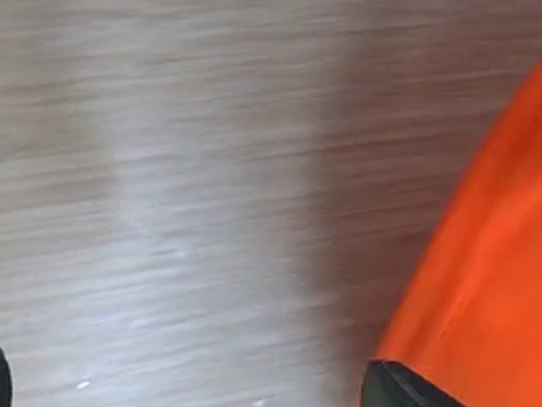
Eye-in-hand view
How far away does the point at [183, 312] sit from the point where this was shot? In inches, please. 12 inches
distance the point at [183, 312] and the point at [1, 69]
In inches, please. 4 inches
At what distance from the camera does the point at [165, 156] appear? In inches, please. 12 inches
